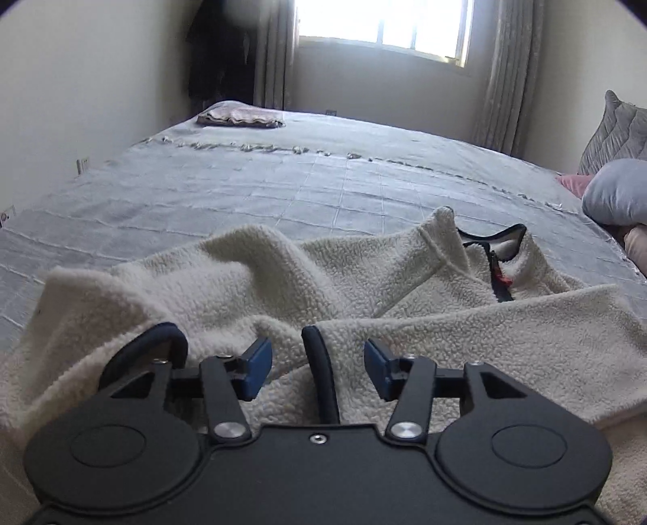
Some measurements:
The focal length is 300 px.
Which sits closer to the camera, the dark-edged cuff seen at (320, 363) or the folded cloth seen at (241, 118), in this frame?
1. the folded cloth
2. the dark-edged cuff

2

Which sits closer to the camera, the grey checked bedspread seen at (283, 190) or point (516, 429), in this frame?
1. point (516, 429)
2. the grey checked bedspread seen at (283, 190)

1

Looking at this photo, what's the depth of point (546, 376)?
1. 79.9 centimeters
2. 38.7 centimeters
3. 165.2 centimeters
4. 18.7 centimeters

4

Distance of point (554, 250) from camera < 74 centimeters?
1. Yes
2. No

1

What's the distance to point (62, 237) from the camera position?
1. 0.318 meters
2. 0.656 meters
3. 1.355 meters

1

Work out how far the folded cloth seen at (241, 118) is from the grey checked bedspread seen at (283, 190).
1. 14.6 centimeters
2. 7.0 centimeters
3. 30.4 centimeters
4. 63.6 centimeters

4

